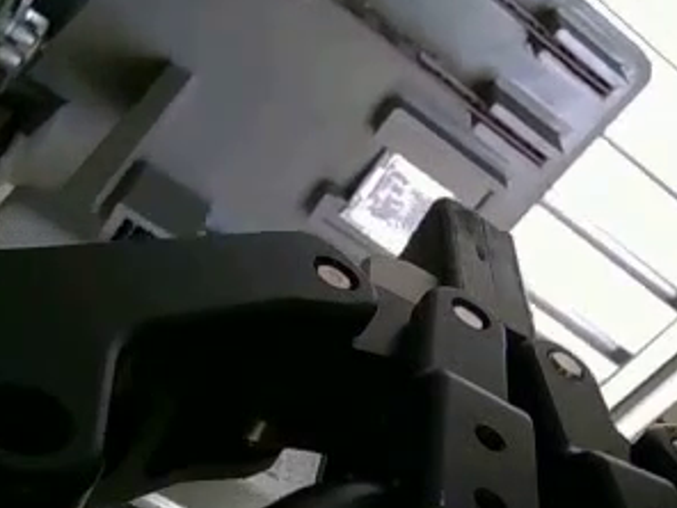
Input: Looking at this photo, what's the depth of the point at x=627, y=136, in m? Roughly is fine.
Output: 0.37 metres.
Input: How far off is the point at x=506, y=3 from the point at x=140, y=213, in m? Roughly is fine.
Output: 0.16 metres.
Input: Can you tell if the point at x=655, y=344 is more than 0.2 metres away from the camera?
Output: Yep.
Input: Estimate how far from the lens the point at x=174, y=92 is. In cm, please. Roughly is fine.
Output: 35 centimetres.
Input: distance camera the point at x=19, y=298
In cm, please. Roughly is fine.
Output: 8 centimetres.
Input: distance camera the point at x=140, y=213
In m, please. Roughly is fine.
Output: 0.36 metres.
